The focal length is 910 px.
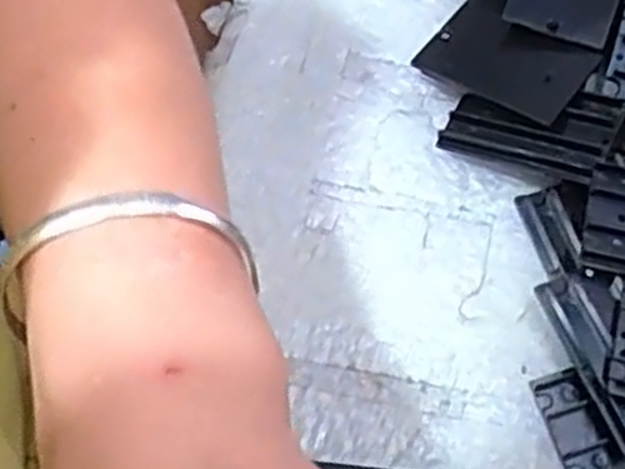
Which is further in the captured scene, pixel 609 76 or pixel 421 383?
pixel 609 76

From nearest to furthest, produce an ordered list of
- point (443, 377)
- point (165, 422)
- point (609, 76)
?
1. point (165, 422)
2. point (443, 377)
3. point (609, 76)

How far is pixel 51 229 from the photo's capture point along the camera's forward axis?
0.195 metres

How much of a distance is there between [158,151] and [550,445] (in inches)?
5.54

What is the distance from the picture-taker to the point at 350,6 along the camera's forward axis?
0.332 meters

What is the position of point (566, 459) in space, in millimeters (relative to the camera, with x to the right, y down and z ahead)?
(73, 65, 259)

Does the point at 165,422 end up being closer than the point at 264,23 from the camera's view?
Yes

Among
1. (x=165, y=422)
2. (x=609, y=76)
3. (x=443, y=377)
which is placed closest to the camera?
(x=165, y=422)

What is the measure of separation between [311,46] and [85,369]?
17.6 cm

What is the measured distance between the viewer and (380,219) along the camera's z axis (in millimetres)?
296

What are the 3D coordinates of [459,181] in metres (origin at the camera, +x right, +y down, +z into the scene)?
(0.049, -0.017, 0.301)

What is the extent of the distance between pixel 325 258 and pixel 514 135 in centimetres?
7.5

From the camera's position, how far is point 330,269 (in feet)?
0.937

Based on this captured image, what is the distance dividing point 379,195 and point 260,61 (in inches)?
2.64

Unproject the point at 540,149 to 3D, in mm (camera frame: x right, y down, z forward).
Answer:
(74, -28, 291)

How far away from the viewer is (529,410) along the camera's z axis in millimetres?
266

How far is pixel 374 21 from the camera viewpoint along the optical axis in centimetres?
32.7

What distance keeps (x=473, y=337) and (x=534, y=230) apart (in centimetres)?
4.0

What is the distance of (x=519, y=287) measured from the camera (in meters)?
0.281

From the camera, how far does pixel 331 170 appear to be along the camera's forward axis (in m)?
0.303

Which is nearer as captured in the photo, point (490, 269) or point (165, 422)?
point (165, 422)

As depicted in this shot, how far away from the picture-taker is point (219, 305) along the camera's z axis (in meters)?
0.188

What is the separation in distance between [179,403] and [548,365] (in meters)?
0.138
